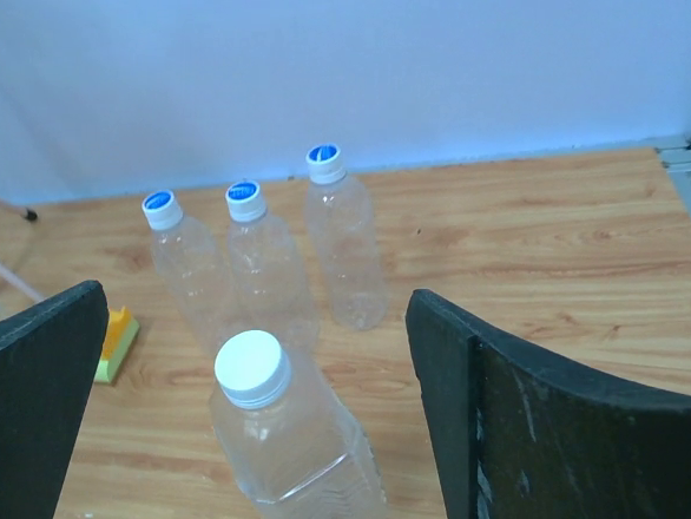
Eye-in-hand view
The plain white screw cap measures 3.8 cm across.
